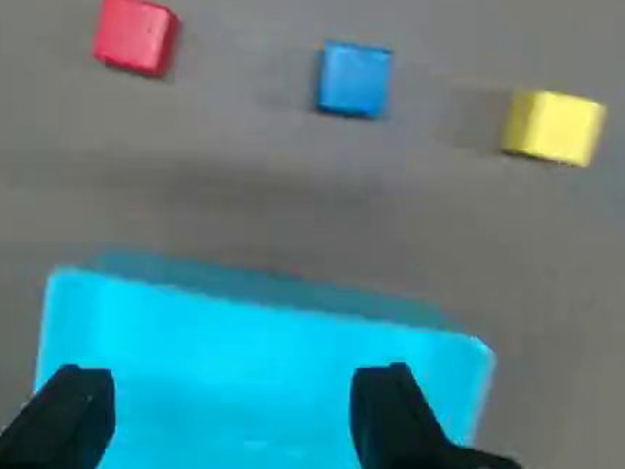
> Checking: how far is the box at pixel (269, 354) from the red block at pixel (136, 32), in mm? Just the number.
295
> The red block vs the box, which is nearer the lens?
red block
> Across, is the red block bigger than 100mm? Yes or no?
no
